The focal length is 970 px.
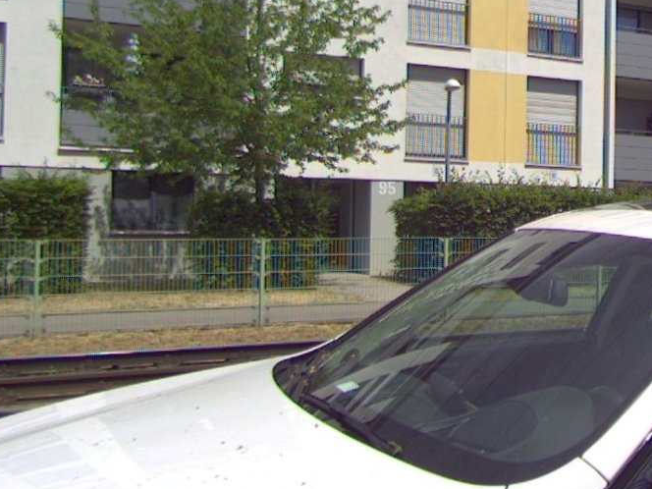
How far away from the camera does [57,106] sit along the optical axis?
21438 mm

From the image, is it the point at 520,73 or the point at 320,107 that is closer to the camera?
the point at 320,107

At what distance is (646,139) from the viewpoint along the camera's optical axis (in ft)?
83.3

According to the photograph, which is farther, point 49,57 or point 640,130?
point 640,130

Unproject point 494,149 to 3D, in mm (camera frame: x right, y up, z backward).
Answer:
(4222, 2285, -24081)

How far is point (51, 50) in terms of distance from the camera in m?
21.3

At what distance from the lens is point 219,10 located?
16793 mm

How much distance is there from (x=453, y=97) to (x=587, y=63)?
12.9 ft

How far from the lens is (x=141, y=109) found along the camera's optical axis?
1778cm

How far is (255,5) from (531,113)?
8.94 m

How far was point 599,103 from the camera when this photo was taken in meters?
24.9

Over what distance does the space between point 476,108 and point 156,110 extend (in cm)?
912

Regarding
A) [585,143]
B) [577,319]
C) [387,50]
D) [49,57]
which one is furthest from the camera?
[585,143]

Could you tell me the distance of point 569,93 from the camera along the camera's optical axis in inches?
979

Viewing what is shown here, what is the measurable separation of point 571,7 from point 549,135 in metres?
3.45

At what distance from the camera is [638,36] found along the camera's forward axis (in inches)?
995

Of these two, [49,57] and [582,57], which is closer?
[49,57]

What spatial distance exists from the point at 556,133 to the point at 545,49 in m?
2.14

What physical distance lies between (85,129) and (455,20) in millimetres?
8815

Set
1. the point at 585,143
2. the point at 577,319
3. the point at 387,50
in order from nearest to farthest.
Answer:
1. the point at 577,319
2. the point at 387,50
3. the point at 585,143

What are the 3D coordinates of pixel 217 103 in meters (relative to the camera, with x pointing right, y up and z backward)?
(-1.73, 2.30, -17.13)

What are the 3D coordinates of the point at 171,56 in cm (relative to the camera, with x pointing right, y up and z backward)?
(-238, 293, -1655)

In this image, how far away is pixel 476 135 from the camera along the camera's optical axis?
23.9m
